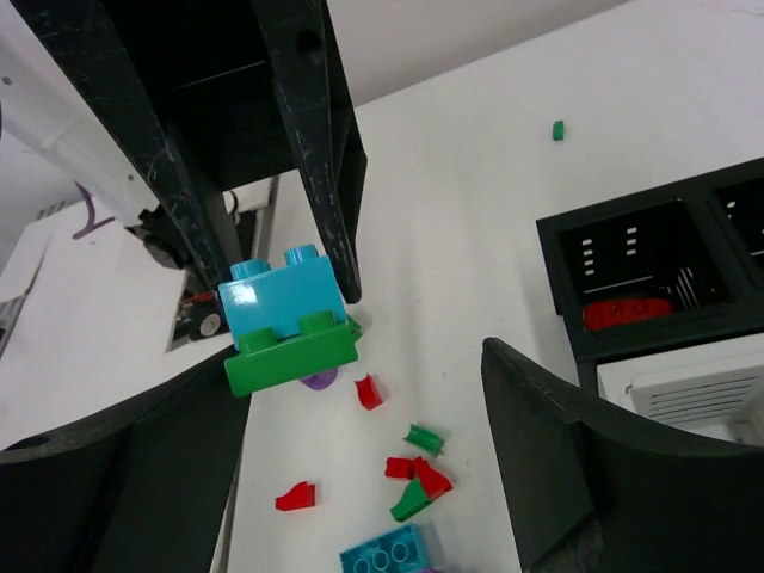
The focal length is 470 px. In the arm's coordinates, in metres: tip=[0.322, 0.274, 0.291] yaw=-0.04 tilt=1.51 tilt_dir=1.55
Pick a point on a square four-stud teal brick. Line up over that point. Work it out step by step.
Square four-stud teal brick: pixel (264, 297)
Spot straight below the gripper: (367, 350)
Gap right in the picture ~ -0.017 m
Gap up in the picture ~ 0.003 m
Picture right, in the arm's axes = (cos(yaw), sin(yaw)) = (cos(-0.04), sin(-0.04)) = (0.999, -0.040)
Picture up, in the arm's axes = (-sin(yaw), cos(yaw)) = (0.040, 0.999)
Move = gap right * picture right + gap up * picture up = -0.017 * (0.999, -0.040) + 0.003 * (0.040, 0.999) = (-0.017, 0.004) m
Goal = tip + move = (0.322, 0.274) + (-0.017, 0.004) = (0.305, 0.278) m
Length of the move = sqrt((-0.017)**2 + 0.004**2) = 0.017 m
Lined up already (within 0.02 m)? 0.017 < 0.02, so yes
